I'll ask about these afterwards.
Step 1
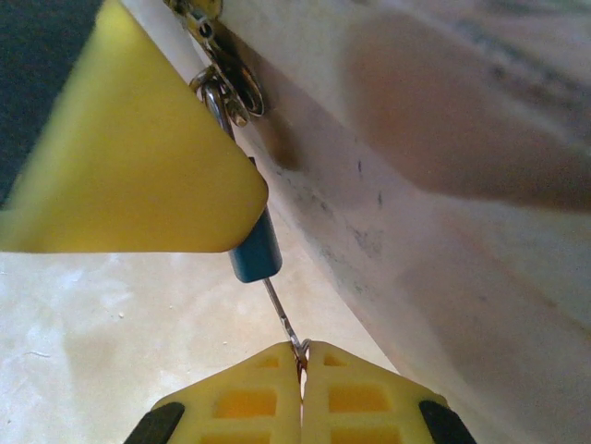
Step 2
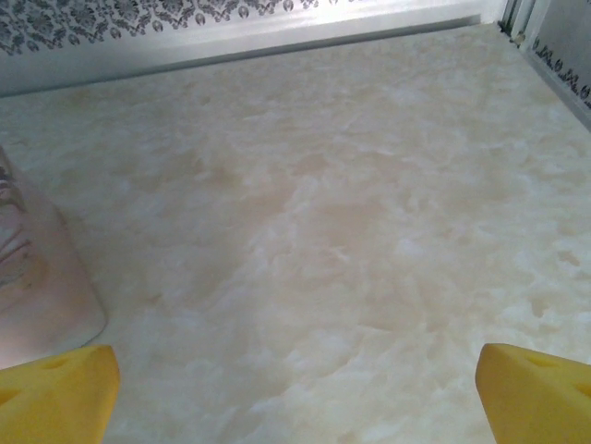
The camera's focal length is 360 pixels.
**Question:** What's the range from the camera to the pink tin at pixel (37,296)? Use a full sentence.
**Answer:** The distance from the camera to the pink tin at pixel (37,296) comes out to 8.3 inches.

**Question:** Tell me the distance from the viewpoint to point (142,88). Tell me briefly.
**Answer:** The camera depth at point (142,88) is 18.6 inches.

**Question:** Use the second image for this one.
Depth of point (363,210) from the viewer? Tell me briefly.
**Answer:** Point (363,210) lies at roughly 11.9 inches from the camera.

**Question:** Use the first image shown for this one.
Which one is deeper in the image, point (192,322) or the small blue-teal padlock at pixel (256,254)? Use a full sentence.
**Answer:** Comparing how far the small blue-teal padlock at pixel (256,254) and point (192,322) are from the camera, the farther is point (192,322).

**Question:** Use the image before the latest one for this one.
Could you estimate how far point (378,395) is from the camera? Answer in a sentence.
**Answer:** The distance from the camera to point (378,395) comes out to 2.7 inches.

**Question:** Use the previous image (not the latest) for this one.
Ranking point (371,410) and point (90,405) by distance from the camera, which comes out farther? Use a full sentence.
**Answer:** Of point (371,410) and point (90,405), the one sitting further away is point (90,405).

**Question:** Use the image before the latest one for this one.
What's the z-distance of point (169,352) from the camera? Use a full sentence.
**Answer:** Seen from the camera, point (169,352) lies at a depth of 5.5 inches.

